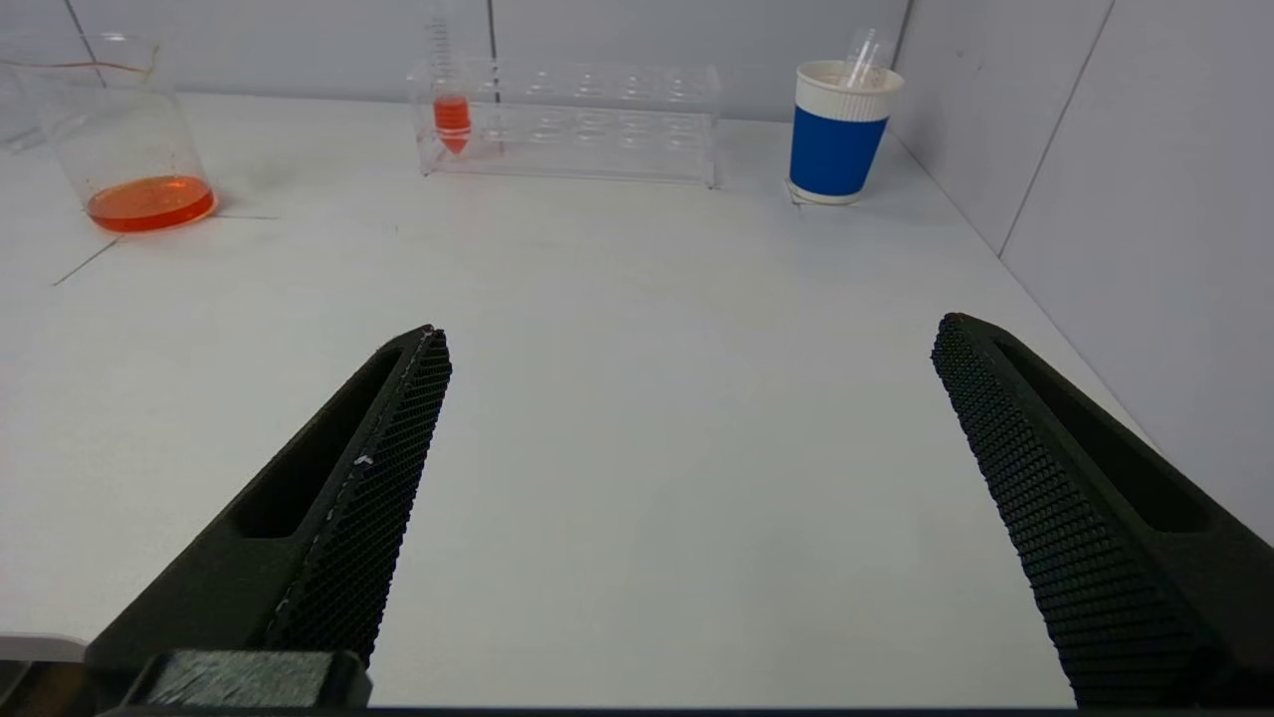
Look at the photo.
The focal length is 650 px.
the blue paper cup near (842,116) breadth (cm): 6.3
